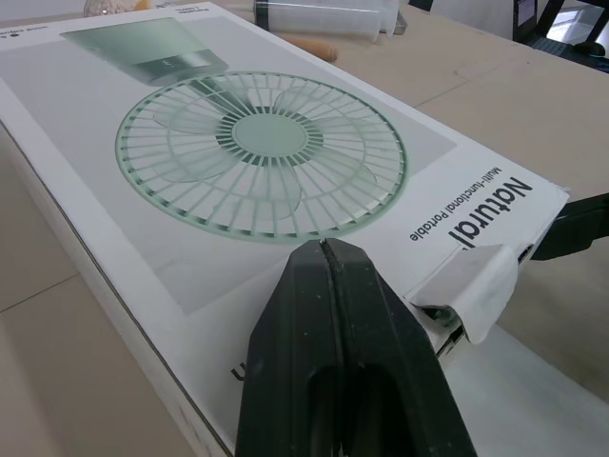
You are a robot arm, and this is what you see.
How far is the surface at <76, 104> from where the picture was taken?
Options: 9.1 cm | 14.5 cm | 23.2 cm
14.5 cm
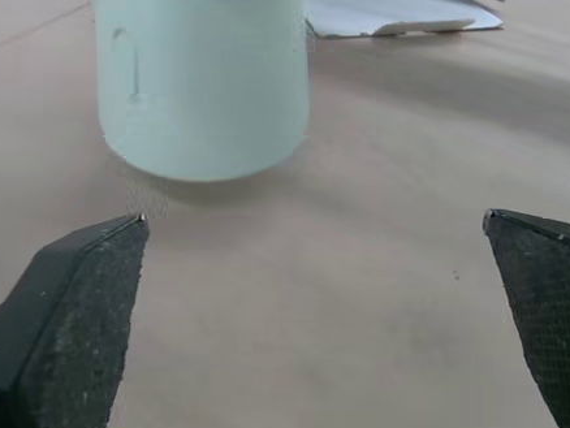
How far is the surface at <198, 354> from where the picture was taken?
Options: 9.6 cm | 15.8 cm
15.8 cm
